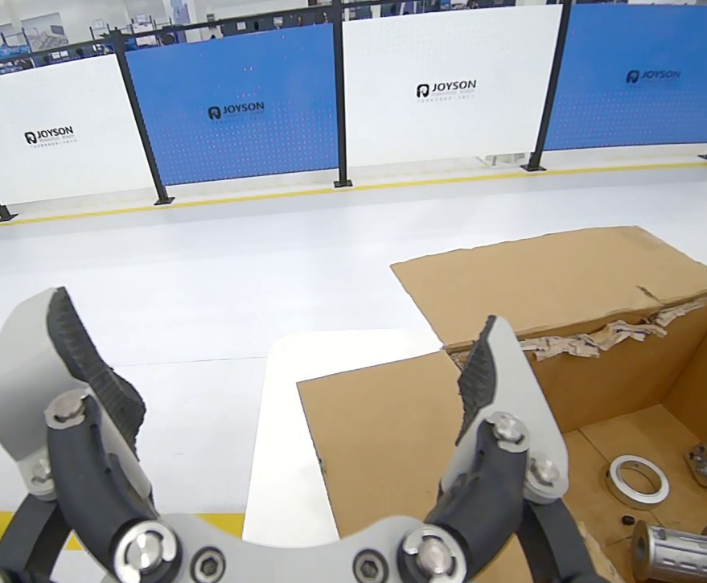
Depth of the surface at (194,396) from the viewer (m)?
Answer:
1.32 m or so.
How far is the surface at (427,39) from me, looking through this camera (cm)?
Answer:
It's about 254 cm away.
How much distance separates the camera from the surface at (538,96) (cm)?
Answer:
284 cm.
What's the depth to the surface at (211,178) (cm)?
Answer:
The surface at (211,178) sits about 285 cm away.
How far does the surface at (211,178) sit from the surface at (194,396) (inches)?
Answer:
Around 80 in.
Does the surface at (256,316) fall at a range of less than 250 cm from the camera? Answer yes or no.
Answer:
yes
